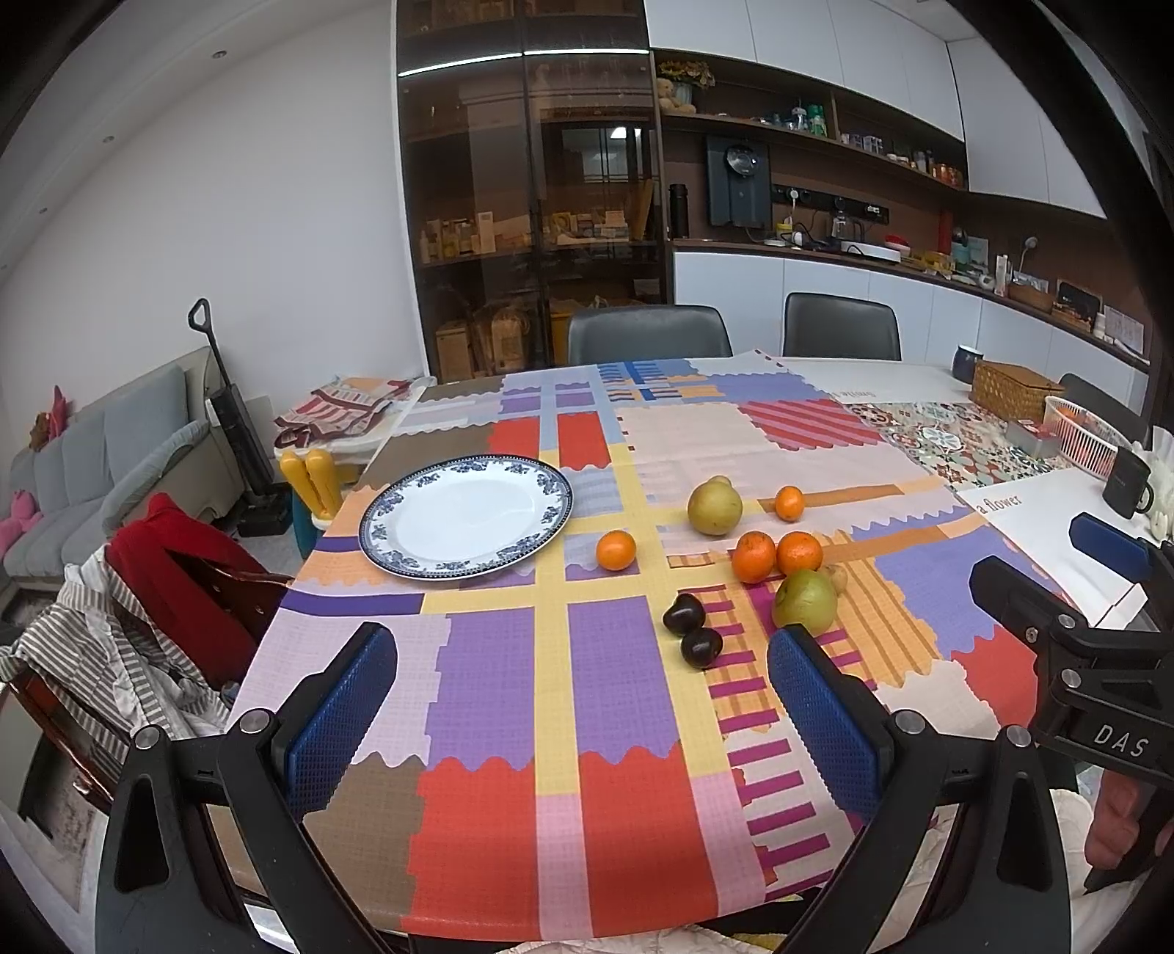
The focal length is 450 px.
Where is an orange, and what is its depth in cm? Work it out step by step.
Position in the image: (752, 561)
Endpoints: (753, 530), (753, 583)
Apparent span = 583 - 530 = 53 px
Real span ≈ 4.0 cm
Distance from the camera = focal length · real span / apparent span = 450 · 4.0 / 53 = 34.0 cm
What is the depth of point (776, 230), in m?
1.488
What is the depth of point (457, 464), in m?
0.525
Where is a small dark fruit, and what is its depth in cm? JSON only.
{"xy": [703, 643], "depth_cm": 27.3}
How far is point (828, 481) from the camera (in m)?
0.464
